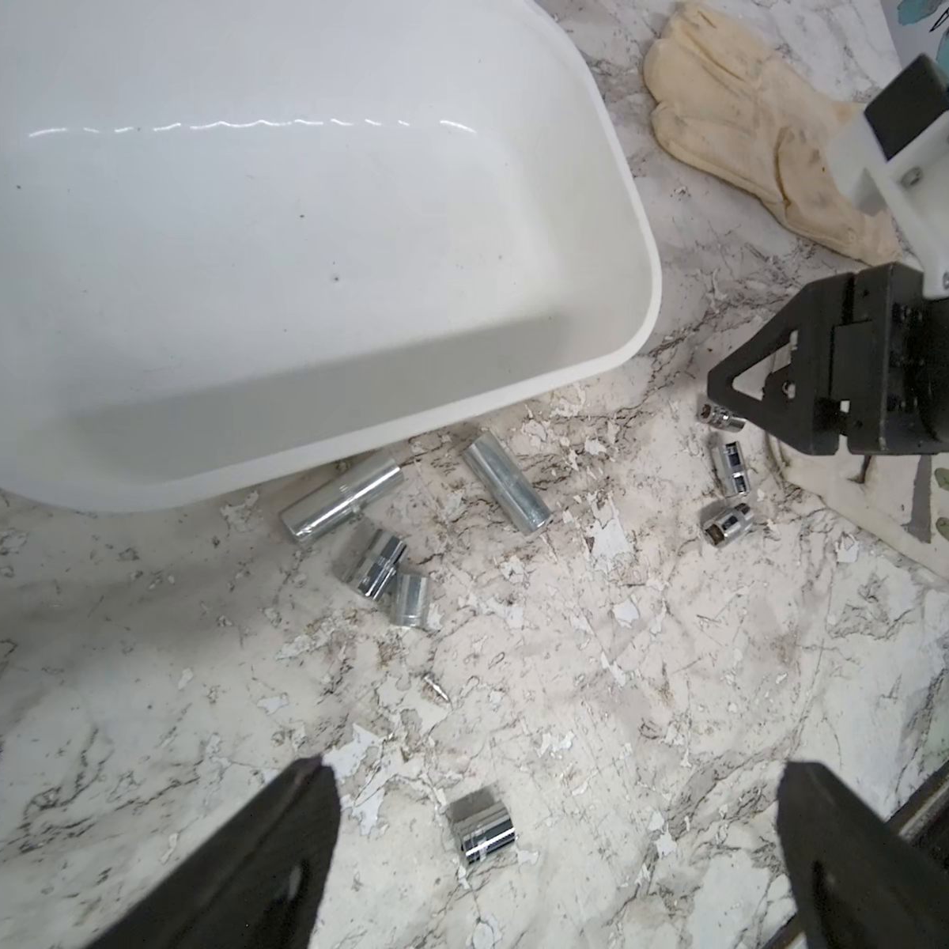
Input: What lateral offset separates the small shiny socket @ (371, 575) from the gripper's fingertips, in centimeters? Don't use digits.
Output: Left seven centimetres.
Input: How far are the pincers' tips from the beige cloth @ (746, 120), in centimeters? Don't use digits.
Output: Forty-two centimetres.
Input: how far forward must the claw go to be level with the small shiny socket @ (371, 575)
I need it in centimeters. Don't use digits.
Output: Eleven centimetres.
